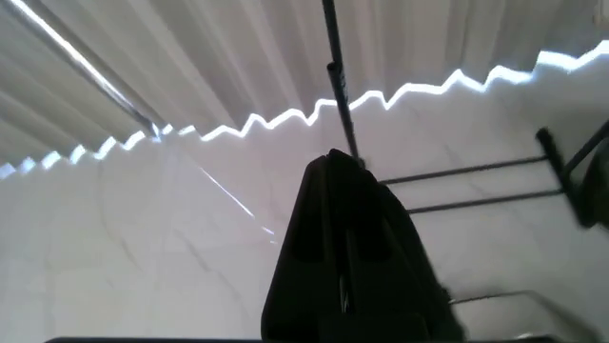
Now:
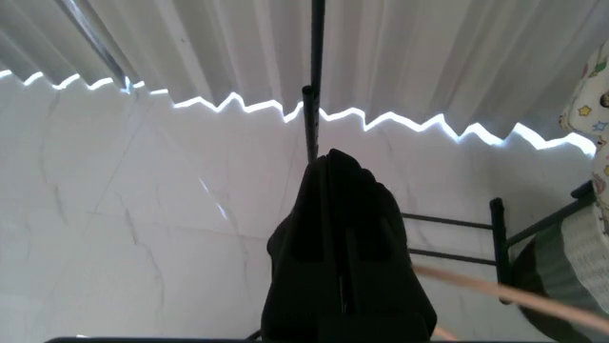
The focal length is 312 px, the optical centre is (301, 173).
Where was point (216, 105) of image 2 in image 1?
[239, 129]
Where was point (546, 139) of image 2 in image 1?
[577, 57]
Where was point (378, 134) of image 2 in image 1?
[401, 108]
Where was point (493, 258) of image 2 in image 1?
[557, 187]
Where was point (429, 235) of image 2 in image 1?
[482, 184]
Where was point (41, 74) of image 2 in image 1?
[81, 146]
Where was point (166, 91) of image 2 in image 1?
[193, 128]
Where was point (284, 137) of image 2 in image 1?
[311, 138]
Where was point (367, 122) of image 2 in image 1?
[387, 100]
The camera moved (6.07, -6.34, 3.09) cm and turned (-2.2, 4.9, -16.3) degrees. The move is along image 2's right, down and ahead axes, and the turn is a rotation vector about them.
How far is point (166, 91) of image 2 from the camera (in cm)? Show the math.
Match in image 1: (193, 128)
Lens distortion: small
With the camera's turn undone = (193, 128) rotated by (2.2, -4.9, 16.3) degrees = (181, 81)
Disparity in x = 181 - 166 = 15 px
Pixels from centre = 181 - 301 = -120 px
Depth = (focal length × move right - pixels from centre × move ahead) / disparity = (312 × 6.07 - (-120) × 3.09) / 15 = (1893.84 - (-370.8)) / 15 = 2264.64 / 15 = 151.0 cm
